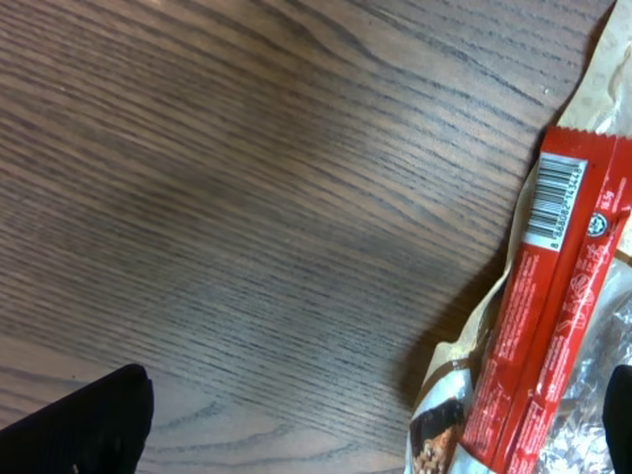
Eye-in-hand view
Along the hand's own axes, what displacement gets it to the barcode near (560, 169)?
Right by 0.066 meters, up by 0.028 meters, forward by 0.074 meters.
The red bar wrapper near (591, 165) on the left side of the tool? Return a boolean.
false
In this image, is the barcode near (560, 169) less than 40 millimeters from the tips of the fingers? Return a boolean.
false
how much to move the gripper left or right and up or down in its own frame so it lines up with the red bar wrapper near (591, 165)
Right by 0.075 meters, up by 0.031 meters.
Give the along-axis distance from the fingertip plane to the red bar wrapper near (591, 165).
Approximately 0.069 meters.
